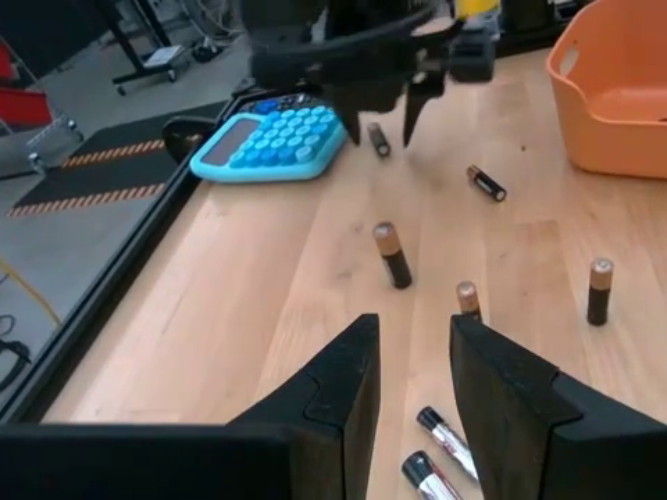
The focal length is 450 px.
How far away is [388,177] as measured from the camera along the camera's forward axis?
1.295 ft

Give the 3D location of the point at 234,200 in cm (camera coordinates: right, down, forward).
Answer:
(-9.5, -4.8, 45.3)

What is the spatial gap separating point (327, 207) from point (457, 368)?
30.7 centimetres

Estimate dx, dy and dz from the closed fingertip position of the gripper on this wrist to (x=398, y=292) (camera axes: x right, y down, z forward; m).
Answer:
(0.021, 0.008, 0.187)

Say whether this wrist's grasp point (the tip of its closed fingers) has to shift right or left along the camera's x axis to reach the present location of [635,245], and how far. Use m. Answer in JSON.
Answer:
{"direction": "right", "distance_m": 0.162}

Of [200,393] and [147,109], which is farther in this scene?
[147,109]

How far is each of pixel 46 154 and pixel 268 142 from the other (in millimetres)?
3657

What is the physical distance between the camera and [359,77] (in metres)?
0.282

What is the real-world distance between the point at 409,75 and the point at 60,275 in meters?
2.316

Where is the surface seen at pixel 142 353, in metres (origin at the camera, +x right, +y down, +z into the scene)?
(-0.136, 0.075, 0.338)

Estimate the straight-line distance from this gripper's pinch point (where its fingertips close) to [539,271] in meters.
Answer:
0.190

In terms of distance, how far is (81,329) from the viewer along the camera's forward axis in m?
0.360

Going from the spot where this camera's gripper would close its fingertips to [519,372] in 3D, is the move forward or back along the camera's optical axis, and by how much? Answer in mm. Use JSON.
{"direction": "back", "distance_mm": 38}

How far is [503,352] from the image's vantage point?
0.258 ft

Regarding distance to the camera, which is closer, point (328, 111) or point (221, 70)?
point (328, 111)

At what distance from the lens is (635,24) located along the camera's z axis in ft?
1.074

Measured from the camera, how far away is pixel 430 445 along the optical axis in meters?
0.216

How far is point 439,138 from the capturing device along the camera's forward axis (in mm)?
412

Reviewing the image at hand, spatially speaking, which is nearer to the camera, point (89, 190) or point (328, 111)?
point (328, 111)

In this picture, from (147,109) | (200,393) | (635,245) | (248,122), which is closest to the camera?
(635,245)

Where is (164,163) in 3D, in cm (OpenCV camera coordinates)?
(-97.9, -50.9, 275.6)

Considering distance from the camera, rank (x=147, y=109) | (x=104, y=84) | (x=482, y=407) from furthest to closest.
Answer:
(x=104, y=84), (x=147, y=109), (x=482, y=407)

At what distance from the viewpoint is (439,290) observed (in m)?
0.283

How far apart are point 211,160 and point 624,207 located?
38.0 centimetres

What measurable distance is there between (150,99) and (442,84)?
3.914 meters

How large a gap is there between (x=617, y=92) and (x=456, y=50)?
0.161 metres

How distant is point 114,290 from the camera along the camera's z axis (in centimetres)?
39.6
